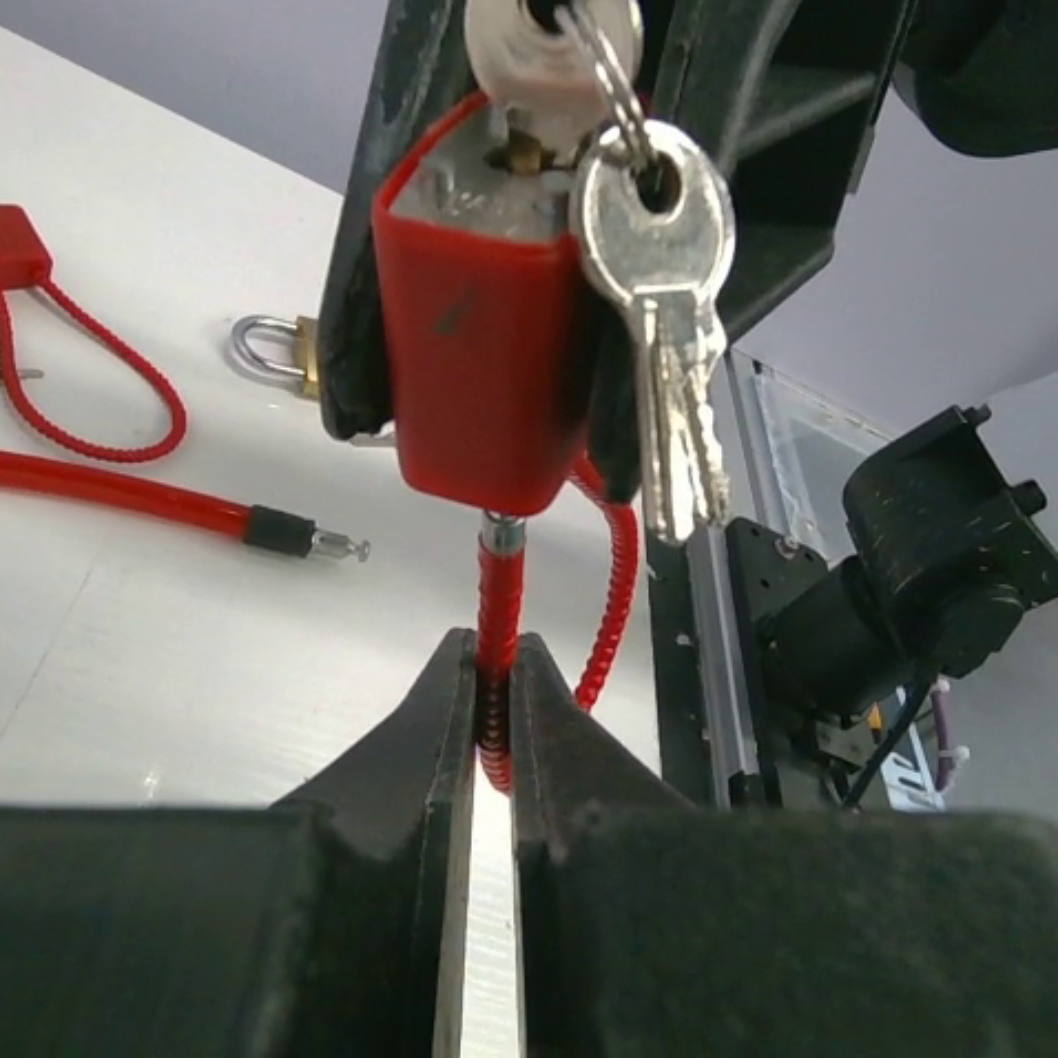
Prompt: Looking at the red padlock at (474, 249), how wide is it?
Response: I'd say 0.017 m.

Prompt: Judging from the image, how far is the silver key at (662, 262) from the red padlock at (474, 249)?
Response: Looks like 0.015 m.

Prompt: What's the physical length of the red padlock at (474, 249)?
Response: Estimated 0.037 m.

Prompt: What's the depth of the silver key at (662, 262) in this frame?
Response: The camera is 0.067 m from the silver key at (662, 262).

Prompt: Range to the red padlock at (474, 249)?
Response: The red padlock at (474, 249) sits about 0.065 m away.

